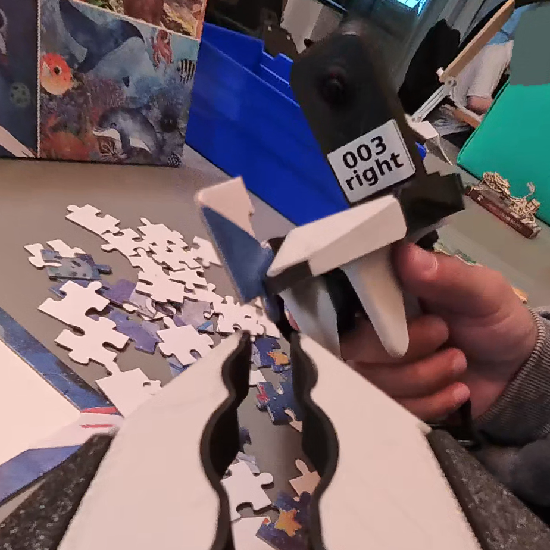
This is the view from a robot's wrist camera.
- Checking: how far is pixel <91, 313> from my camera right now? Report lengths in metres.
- Pixel <91, 313> sits about 0.291 metres away.
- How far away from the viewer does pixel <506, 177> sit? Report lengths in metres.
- 1.363 metres, roughly.
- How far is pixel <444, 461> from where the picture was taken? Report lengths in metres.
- Depth: 0.082 metres.
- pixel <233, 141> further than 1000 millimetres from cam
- No.
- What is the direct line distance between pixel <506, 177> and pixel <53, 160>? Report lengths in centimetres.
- Around 123.8 centimetres, point to point.
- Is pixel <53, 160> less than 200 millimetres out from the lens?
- No.
